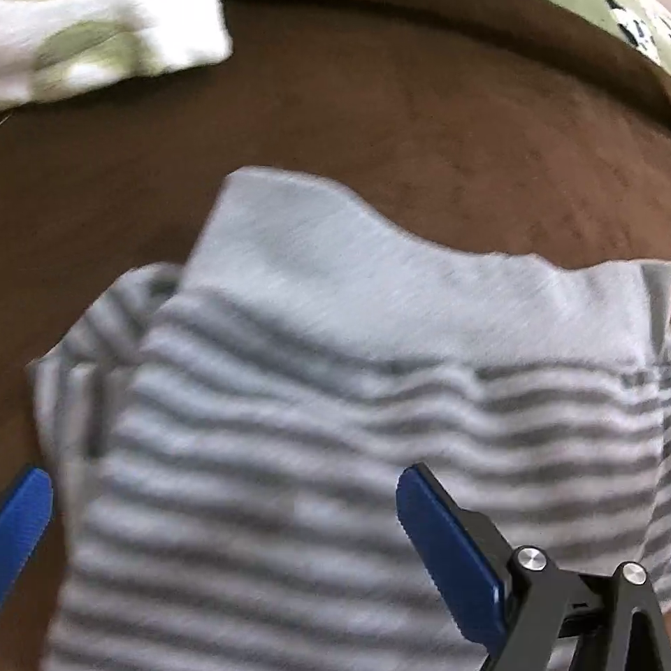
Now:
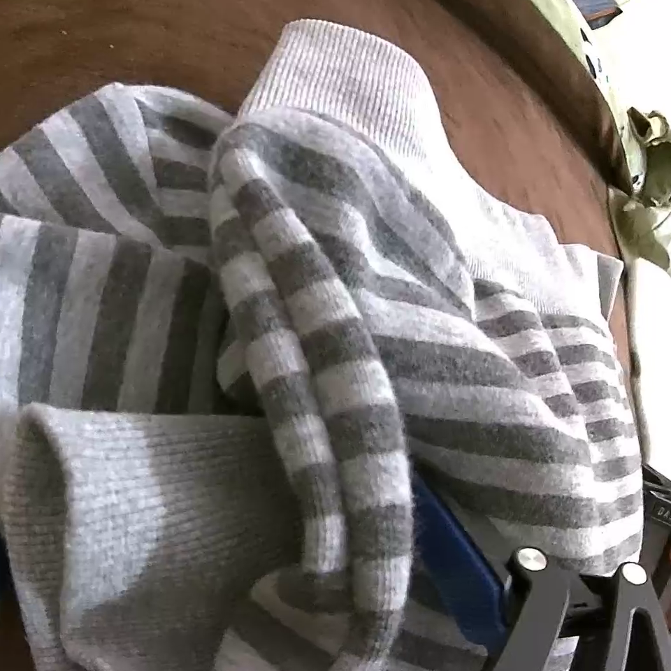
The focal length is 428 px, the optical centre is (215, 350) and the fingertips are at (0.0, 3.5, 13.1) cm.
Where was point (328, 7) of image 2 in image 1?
[321, 106]
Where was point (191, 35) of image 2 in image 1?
[191, 199]
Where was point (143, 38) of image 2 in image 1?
[160, 210]
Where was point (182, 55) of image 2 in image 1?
[188, 215]
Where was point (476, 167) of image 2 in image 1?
[494, 215]
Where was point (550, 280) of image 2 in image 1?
[521, 327]
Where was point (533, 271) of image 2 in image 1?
[496, 324]
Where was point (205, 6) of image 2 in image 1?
[203, 164]
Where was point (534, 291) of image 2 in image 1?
[490, 346]
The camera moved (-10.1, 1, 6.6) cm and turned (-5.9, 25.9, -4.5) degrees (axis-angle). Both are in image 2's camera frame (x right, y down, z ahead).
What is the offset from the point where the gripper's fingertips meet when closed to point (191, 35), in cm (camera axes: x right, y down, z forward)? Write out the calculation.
Same point in image 1: (191, 199)
Lens distortion: noticeable, but triangulation still works here
Corrected for the turn = (191, 199) rotated by (5.9, -25.9, 4.5) degrees = (-13, 111)
Disparity in x = -13 - 191 = -204 px
Pixels from centre = -13 - 215 = -228 px
Depth = (focal length * move right - pixels from centre * move ahead) / disparity = (428 * (-10.1) - (-228) * 6.6) / (-204) = (-4322.8 - (-1504.8)) / (-204) = -2818 / (-204) = 13.8 cm
Right of the camera ≈ -1.0 cm
Down from the camera ≈ -12.6 cm
Offset = (right, down, depth) - fingertips = (-1.0, -12.6, 13.8) - (0.0, 3.5, 13.1) = (-1.0, -16.1, 0.7) cm
Between the fingers? no
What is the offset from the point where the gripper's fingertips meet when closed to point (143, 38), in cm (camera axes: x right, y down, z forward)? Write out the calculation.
Same point in image 1: (160, 210)
Lens distortion: noticeable, but triangulation still works here
Corrected for the turn = (160, 210) rotated by (5.9, -25.9, 4.5) degrees = (-56, 114)
Disparity in x = -56 - 143 = -199 px
Pixels from centre = -56 - 215 = -271 px
Depth = (focal length * move right - pixels from centre * move ahead) / disparity = (428 * (-10.1) - (-271) * 6.6) / (-199) = (-4322.8 - (-1788.6)) / (-199) = -2534.2 / (-199) = 12.7 cm
Right of the camera ≈ -2.7 cm
Down from the camera ≈ -11.6 cm
Offset = (right, down, depth) - fingertips = (-2.7, -11.6, 12.7) - (0.0, 3.5, 13.1) = (-2.7, -15.1, -0.4) cm
Between the fingers? no
